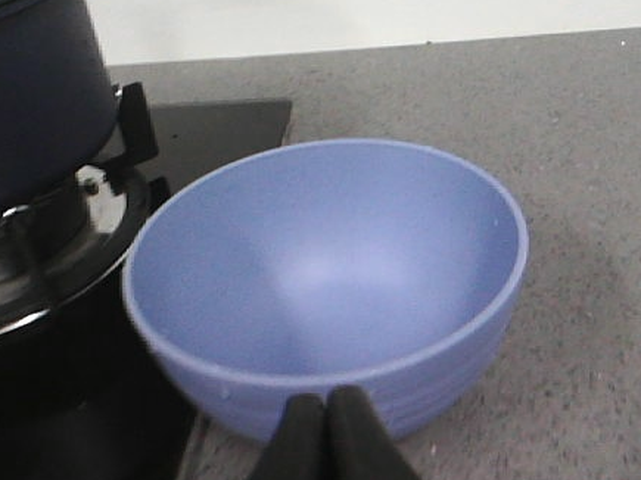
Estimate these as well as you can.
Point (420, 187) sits 32 centimetres from the camera.
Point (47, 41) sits 32 centimetres from the camera.
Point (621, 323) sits 32 centimetres from the camera.
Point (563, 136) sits 46 centimetres from the camera.
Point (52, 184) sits 34 centimetres from the camera.
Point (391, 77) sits 56 centimetres from the camera.
